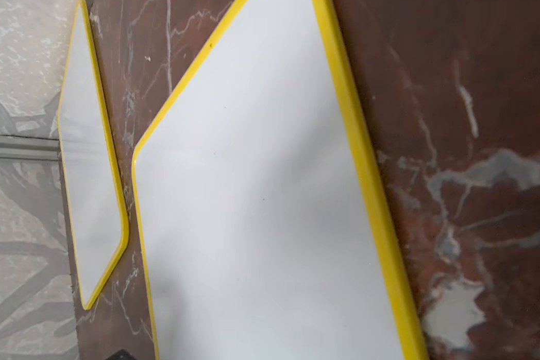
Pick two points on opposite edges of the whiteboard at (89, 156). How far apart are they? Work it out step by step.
Actual size ≈ 30.3 cm
Endpoints: (72, 30), (106, 279)
Size in the image = sqrt((106 - 72)^2 + (279 - 30)^2) = 251 px
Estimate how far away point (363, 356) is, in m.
0.12
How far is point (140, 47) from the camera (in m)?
0.27
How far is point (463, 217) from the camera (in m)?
0.09
